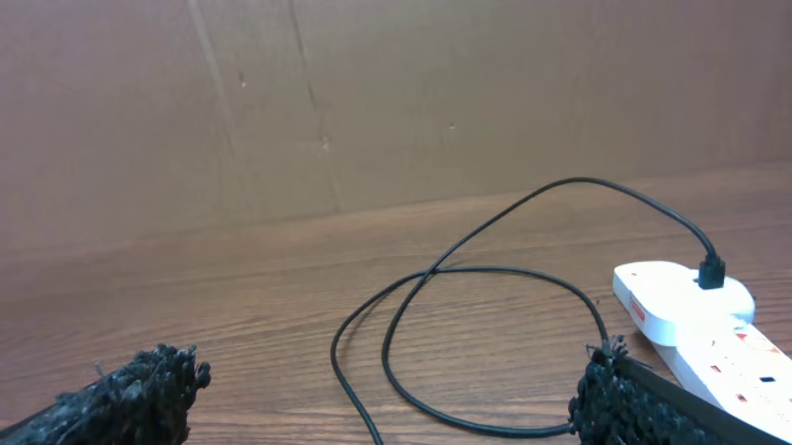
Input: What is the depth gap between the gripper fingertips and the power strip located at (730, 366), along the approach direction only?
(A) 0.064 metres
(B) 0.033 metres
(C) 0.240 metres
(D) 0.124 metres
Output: D
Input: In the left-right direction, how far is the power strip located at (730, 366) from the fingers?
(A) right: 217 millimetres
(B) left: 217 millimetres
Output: A
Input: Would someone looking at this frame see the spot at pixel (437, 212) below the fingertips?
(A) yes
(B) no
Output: B
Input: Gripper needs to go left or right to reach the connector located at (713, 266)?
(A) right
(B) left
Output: A
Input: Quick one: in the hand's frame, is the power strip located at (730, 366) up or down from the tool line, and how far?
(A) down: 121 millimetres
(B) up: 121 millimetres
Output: A
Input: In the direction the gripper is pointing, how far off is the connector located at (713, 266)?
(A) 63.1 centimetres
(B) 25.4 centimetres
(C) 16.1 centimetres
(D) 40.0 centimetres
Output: C
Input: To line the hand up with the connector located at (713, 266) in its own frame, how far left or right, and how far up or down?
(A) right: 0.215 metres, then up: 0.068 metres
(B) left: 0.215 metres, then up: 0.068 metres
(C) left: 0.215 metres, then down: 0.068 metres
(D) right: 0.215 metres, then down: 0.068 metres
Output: D
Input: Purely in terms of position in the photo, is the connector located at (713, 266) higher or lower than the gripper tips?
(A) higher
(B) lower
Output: A
